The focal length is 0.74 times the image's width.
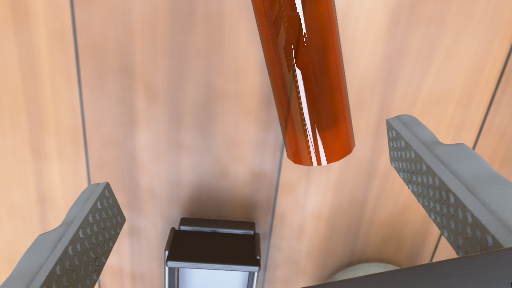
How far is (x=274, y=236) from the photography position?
28.7 centimetres

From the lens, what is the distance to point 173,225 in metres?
0.281

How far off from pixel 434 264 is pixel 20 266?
4.38 inches

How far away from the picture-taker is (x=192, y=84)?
0.773 ft

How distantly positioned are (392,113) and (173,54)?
0.144 metres

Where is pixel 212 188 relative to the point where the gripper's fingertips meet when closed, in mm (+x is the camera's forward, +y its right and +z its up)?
(116, -28, -20)

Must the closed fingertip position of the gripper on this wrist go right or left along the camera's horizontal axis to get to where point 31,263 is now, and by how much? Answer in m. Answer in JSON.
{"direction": "left", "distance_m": 0.063}

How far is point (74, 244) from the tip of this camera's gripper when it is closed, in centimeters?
6.7

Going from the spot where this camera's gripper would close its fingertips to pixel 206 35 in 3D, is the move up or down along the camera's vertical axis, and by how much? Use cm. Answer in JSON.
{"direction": "up", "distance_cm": 7.5}

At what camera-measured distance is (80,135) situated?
0.814 ft

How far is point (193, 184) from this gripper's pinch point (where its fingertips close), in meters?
0.122

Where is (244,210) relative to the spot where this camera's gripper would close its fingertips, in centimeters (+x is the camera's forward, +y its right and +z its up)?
(12.4, -0.6, -3.7)

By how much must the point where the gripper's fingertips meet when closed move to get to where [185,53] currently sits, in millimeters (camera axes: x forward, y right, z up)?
(75, -39, 65)

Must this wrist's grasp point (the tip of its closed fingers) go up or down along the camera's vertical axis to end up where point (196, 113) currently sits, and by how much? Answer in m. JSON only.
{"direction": "up", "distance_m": 0.031}

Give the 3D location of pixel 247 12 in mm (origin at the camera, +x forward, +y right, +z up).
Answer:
(219, -5, 76)

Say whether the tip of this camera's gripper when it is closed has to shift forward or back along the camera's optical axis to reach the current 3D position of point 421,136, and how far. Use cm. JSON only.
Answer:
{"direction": "back", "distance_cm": 2.8}

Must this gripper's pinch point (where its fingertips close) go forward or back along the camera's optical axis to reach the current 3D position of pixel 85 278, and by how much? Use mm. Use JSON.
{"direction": "back", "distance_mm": 30}

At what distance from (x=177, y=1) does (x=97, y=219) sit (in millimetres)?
133

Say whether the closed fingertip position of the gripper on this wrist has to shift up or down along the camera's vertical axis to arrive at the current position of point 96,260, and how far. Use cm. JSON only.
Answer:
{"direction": "down", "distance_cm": 2.9}

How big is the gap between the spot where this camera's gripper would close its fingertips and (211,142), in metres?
0.105
